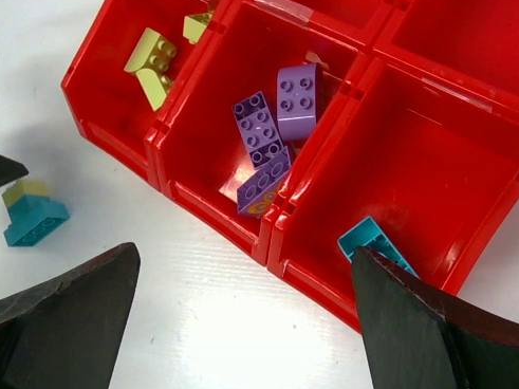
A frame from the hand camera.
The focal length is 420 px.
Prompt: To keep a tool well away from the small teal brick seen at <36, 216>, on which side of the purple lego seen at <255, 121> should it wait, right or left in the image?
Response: right

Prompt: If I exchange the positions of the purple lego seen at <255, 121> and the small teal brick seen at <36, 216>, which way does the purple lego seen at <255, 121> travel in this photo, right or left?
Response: left

